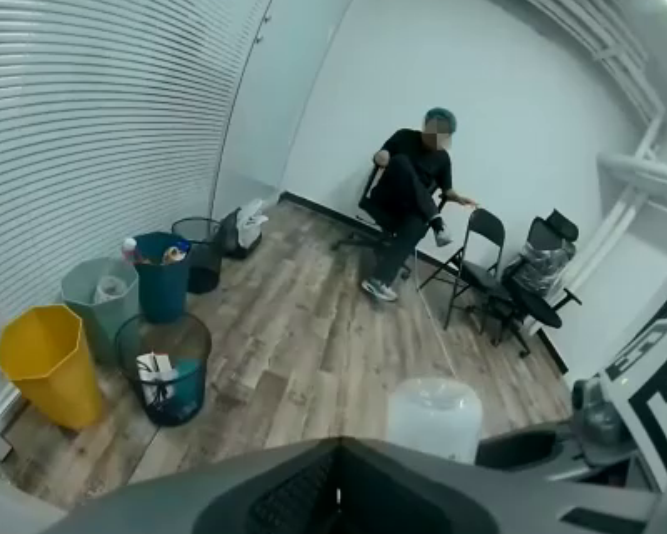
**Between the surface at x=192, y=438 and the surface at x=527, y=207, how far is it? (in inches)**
121.8 in

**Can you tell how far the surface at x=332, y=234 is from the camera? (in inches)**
88.4 in

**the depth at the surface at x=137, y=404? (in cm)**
55.3 cm

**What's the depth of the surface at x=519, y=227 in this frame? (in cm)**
228.5 cm

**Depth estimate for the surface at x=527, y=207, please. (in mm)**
2202 mm

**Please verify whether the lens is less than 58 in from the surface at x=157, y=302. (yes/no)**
Yes

